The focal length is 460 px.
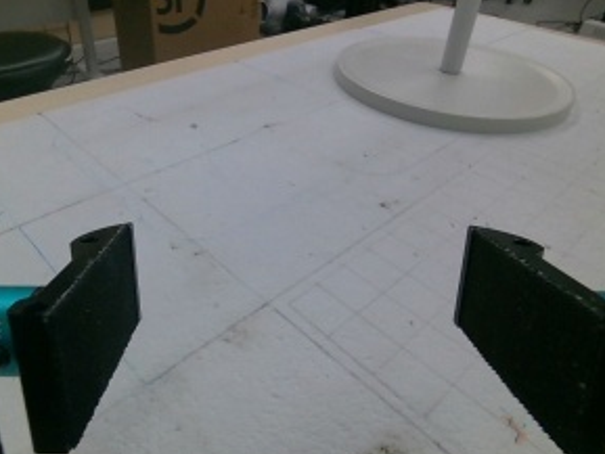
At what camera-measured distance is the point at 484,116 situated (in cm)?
37.3

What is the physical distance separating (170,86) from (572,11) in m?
4.026

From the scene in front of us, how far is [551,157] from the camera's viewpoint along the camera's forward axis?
1.154ft

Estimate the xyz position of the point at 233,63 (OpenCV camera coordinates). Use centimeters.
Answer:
(-7.2, -16.8, 46.4)

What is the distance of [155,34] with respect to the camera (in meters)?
1.500

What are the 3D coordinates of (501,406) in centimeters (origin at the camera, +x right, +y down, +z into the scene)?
(7.4, 6.8, 17.8)

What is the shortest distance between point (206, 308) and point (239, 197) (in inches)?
3.56

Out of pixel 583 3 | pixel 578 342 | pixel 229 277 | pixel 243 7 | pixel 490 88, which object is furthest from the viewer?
pixel 583 3

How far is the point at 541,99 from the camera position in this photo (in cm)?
41.3

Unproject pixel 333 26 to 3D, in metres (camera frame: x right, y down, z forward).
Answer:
(0.040, -0.269, 0.616)

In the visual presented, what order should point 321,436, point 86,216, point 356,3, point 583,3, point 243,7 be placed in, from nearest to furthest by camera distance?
1. point 321,436
2. point 86,216
3. point 243,7
4. point 356,3
5. point 583,3

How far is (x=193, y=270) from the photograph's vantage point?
0.217m

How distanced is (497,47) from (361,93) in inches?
11.31

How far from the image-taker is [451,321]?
0.210m

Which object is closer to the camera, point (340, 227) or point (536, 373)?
point (536, 373)

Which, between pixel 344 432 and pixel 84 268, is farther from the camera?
pixel 344 432

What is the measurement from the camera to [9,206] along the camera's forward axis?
0.794 ft

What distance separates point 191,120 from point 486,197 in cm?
21.9

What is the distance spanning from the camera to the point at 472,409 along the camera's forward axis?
0.176m

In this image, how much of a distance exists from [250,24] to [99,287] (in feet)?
6.073

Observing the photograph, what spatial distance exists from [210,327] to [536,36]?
0.644m

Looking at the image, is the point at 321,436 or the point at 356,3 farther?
the point at 356,3

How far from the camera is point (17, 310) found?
2.47 inches
